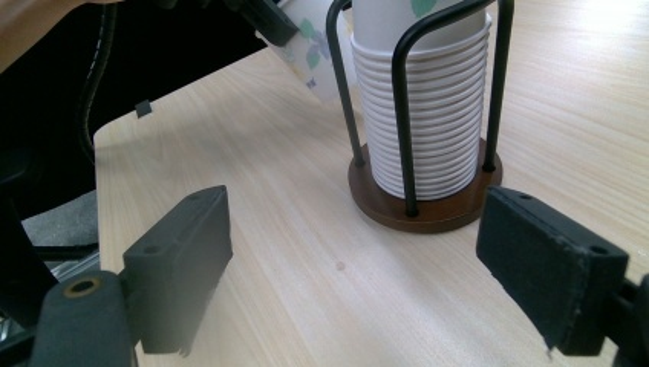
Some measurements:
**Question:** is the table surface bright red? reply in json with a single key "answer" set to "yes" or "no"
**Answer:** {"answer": "no"}

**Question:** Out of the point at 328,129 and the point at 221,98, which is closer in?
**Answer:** The point at 328,129

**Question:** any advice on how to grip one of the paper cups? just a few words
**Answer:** gently, so it doesn't crush

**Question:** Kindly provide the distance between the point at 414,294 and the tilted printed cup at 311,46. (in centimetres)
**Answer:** 18.9 cm

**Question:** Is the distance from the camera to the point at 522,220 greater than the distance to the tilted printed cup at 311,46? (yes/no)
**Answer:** No

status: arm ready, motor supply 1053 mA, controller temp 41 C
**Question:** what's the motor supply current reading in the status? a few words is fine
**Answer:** 1053 mA

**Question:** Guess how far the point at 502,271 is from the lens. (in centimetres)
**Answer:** 8.7 cm

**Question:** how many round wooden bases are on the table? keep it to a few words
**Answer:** just one

